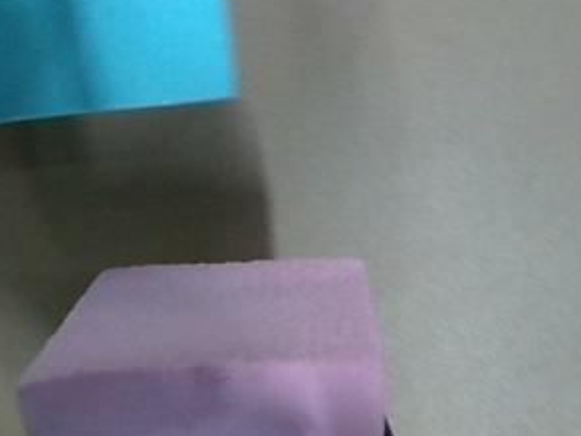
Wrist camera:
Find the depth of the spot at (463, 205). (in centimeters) 22.8 cm.
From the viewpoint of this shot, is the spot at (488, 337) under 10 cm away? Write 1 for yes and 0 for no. 0
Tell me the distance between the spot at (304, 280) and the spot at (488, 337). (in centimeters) 10.2 cm.
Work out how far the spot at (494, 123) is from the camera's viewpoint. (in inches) 8.8 in.
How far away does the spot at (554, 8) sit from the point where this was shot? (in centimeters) 22.0 cm.
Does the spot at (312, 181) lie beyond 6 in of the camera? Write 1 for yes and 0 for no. 1
